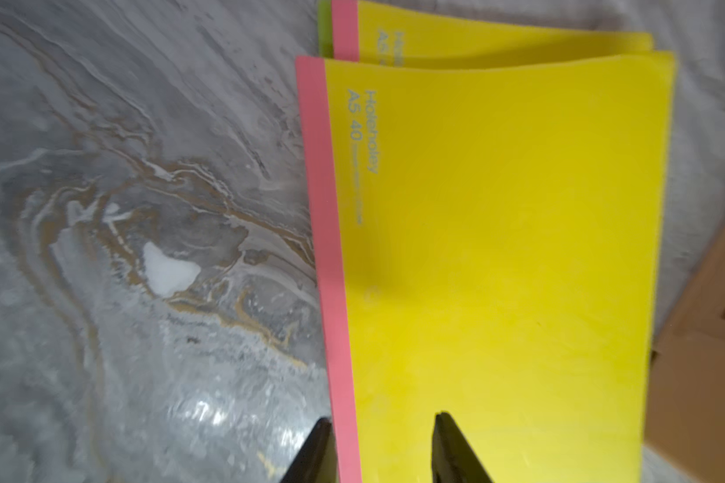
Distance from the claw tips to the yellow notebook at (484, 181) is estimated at 9 cm.
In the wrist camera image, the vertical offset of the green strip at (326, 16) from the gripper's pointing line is 11 cm up.
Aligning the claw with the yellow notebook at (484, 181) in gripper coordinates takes 4 cm right and 6 cm up.
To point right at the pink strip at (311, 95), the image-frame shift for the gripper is up.
